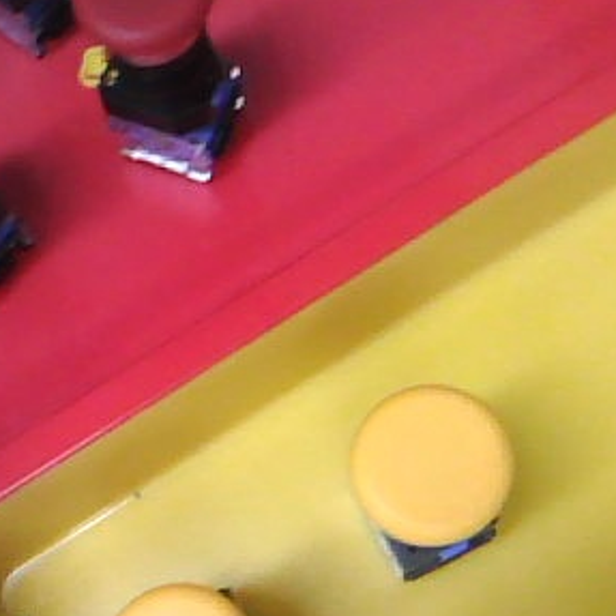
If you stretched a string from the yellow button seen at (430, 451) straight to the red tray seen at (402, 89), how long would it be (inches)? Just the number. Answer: 6
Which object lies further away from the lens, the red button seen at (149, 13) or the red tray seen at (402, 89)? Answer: red tray
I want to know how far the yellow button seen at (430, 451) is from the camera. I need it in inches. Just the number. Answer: 10
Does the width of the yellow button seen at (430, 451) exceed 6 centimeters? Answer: No.
